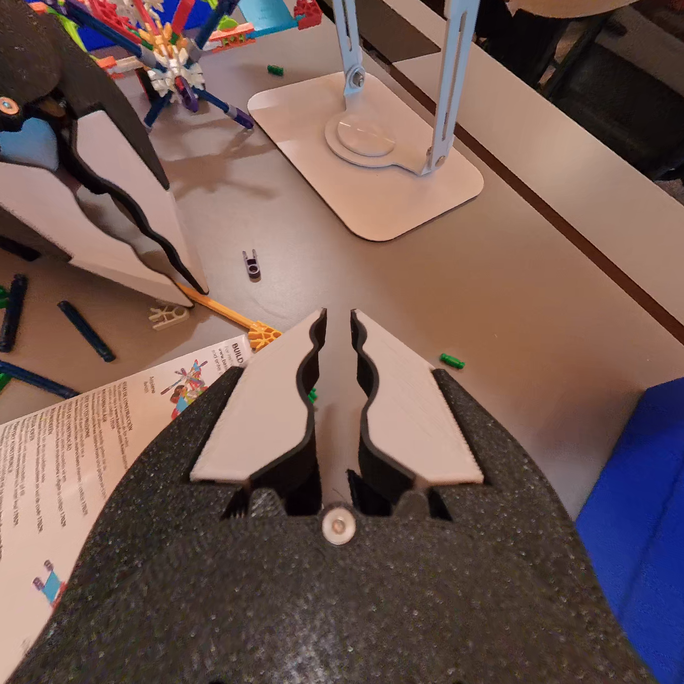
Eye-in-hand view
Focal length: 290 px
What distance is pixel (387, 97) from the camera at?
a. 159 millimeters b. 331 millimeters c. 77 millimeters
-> b
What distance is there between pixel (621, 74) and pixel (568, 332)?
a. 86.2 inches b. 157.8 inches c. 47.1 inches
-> c
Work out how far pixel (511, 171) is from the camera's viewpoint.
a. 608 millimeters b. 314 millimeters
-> b
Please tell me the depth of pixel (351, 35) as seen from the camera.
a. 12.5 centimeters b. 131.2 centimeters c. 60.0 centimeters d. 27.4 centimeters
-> d
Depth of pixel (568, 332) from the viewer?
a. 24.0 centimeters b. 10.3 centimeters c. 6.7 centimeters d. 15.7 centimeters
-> a
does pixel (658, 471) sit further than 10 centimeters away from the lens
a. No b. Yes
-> b
